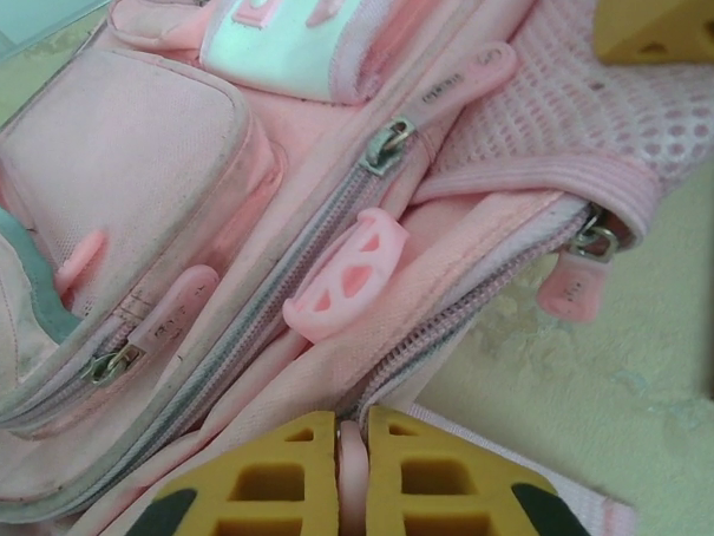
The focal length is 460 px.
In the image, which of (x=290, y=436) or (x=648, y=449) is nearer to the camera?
(x=290, y=436)

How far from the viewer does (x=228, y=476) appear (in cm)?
6.7

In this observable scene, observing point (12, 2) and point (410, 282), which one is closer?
point (410, 282)

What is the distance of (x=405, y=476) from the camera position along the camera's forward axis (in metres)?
0.072

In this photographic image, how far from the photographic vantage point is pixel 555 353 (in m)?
0.216

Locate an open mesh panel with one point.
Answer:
(551,113)

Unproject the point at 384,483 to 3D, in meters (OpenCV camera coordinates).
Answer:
(0.004, 0.030, 0.065)

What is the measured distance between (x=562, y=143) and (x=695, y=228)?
18.5 cm

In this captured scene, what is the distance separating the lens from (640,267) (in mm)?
223

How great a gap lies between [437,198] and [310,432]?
0.062 m

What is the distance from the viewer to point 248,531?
0.060 meters

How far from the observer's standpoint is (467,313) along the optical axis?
8.9cm

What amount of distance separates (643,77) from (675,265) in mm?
174

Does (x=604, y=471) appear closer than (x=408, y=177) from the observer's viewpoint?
No

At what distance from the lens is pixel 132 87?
203 millimetres

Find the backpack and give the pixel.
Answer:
[138, 161]

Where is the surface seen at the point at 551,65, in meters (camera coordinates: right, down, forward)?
(0.041, -0.043, 0.098)

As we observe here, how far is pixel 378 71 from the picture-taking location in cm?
14.2

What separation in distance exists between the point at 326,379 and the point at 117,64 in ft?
0.688
